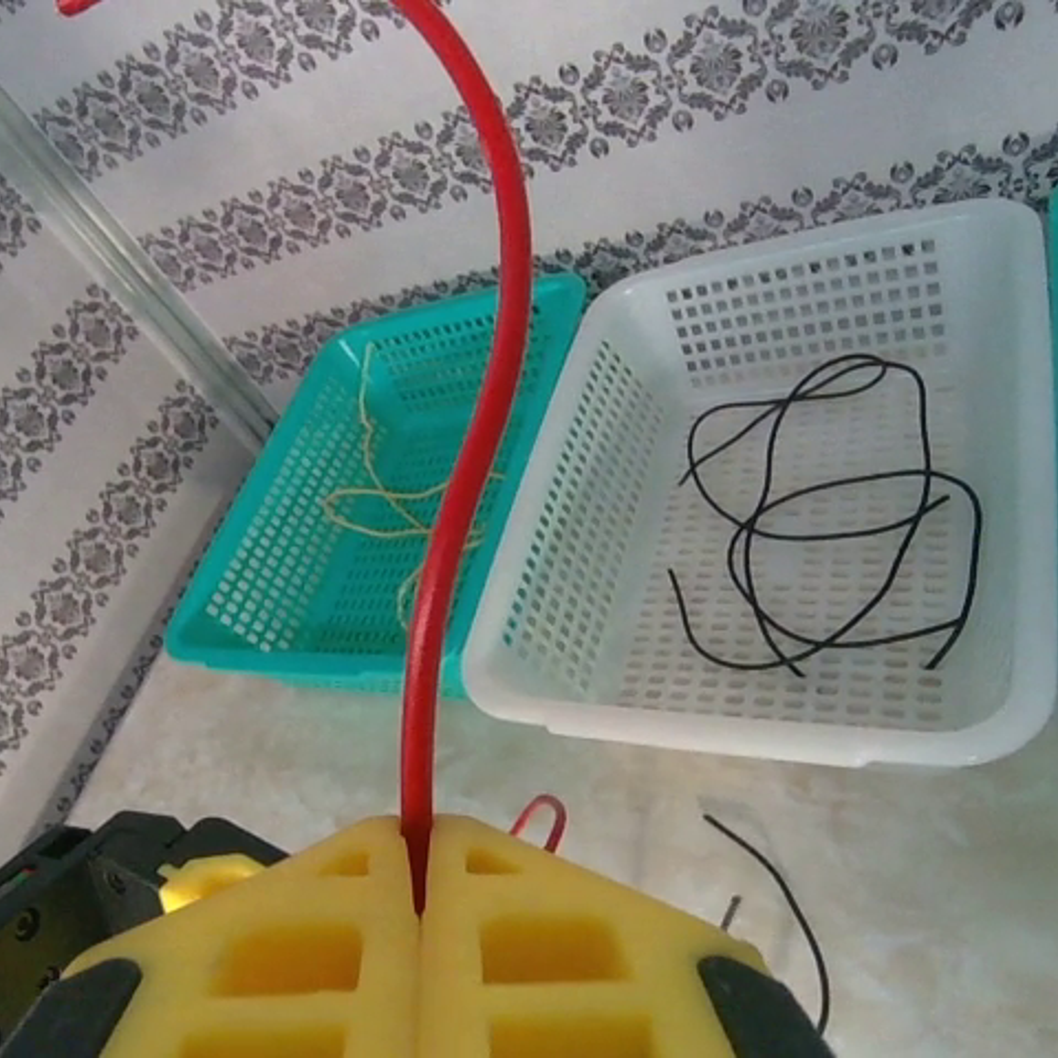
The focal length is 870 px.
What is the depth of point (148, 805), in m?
0.692
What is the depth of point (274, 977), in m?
0.071
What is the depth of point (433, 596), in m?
0.081
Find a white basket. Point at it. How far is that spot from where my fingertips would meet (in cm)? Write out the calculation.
Where the fingertips would meet: at (412, 865), depth ~ 9.3 cm
White basket: at (578, 651), depth ~ 52.7 cm
Forward = object depth - fingertip depth = 52.7 - 9.3 = 43.4 cm
Right of the fingertips ~ 10.4 cm
Down from the fingertips ~ 3.3 cm
Straight-line distance = sqrt(forward**2 + right**2 + down**2) = sqrt(43.4**2 + 10.4**2 + 3.3**2) = 44.8 cm
